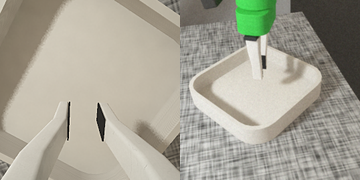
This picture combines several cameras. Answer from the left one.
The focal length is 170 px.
Distance from the surface at [94, 41] to the tray at [84, 62]? -> ~24 mm
closest to cam between the surface at [158, 80] and the surface at [71, 16]? -> the surface at [71, 16]
Where along the depth axis is the tray at [84, 62], counting from the camera? -> ~177 mm
In this picture, how far from the camera is the surface at [78, 31]? -> ~168 mm
Please report the distance between the lens and the surface at [179, 116]. -> ~173 mm
Could you estimate how far the surface at [86, 11] is from the camera? -> ~163 mm
